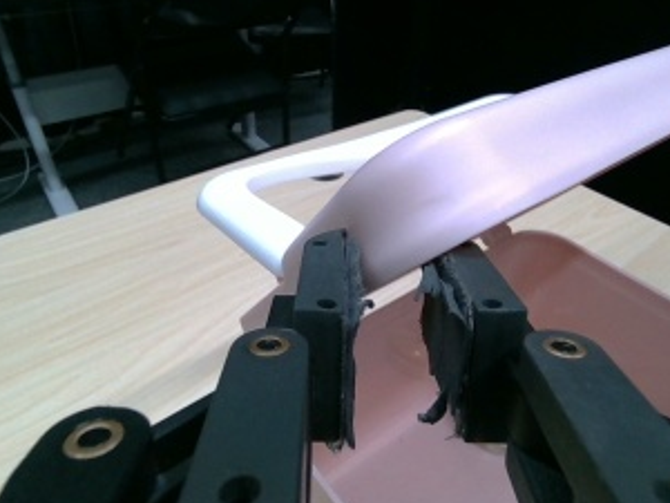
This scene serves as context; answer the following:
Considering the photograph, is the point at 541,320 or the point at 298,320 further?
the point at 541,320

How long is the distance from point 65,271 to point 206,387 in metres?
0.20

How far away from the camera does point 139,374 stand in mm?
367

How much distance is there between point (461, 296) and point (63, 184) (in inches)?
72.22

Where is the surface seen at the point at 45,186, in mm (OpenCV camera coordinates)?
(-974, -218, 1646)

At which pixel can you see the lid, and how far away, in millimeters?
[568,126], 100 millimeters

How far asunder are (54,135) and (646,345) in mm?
2006

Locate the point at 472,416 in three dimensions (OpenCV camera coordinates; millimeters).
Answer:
(22, 27, 79)

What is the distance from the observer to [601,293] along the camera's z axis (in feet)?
0.96

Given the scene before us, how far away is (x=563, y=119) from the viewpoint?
100mm

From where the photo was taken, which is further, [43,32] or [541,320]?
[43,32]

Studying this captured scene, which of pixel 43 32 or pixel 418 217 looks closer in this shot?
pixel 418 217

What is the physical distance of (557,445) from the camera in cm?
5.8

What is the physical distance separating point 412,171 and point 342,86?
6.212 ft

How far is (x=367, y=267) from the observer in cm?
9.9

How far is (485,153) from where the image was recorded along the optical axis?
0.09 metres

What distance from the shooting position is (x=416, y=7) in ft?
4.62

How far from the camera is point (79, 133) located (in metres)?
1.90
